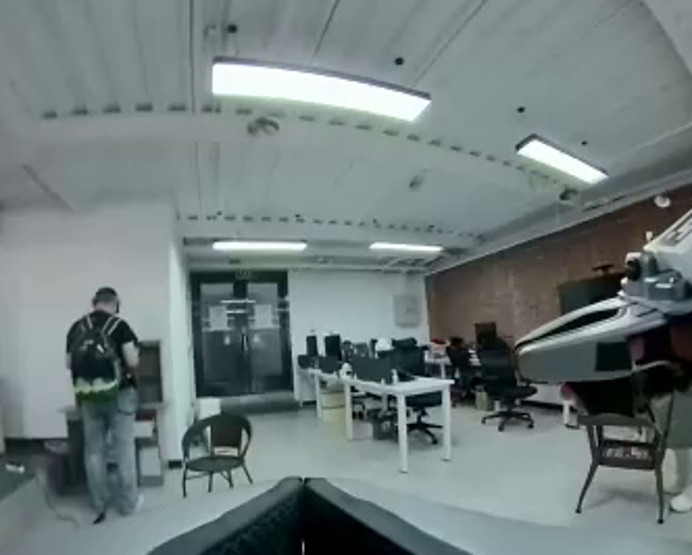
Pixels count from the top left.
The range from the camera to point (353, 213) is 14.3 ft.
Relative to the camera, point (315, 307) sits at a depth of 18.4 ft.
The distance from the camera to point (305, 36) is 5.4 ft.
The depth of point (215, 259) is 16.7 ft.
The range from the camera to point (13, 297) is 7.1 ft.
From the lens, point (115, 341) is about 6.1 ft away.
